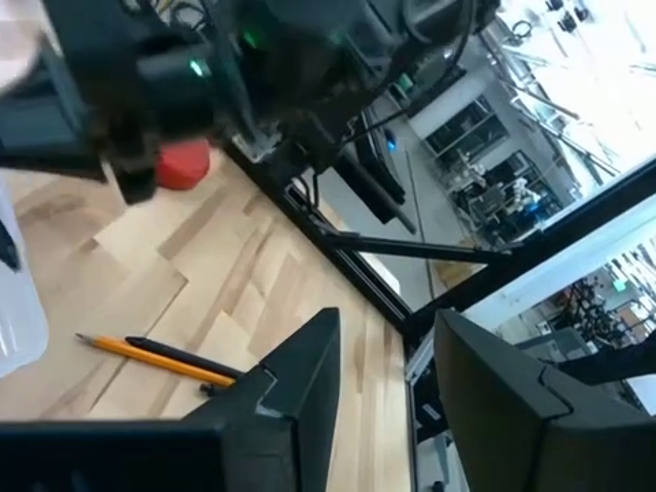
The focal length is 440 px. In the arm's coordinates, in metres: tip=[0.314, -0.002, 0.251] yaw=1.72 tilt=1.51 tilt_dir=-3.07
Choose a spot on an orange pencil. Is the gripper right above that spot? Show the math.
Orange pencil: at (108, 343)
Going straight down, the gripper lands: below the picture
Gap right in the picture ~ -0.019 m
Gap up in the picture ~ 0.174 m
Picture right, in the arm's axes = (cos(yaw), sin(yaw)) = (cos(1.72), sin(1.72)) = (-0.149, 0.989)
Picture up, in the arm's axes = (-sin(yaw), cos(yaw)) = (-0.989, -0.149)
Move = gap right * picture right + gap up * picture up = -0.019 * (-0.149, 0.989) + 0.174 * (-0.989, -0.149) = (-0.169, -0.045) m
Target = tip + move = (0.314, -0.002) + (-0.169, -0.045) = (0.145, -0.047) m
Distance to move = sqrt((-0.169)**2 + (-0.045)**2) = 0.175 m
Lined up (within 0.02 m)? 0.175 >= 0.02, so no
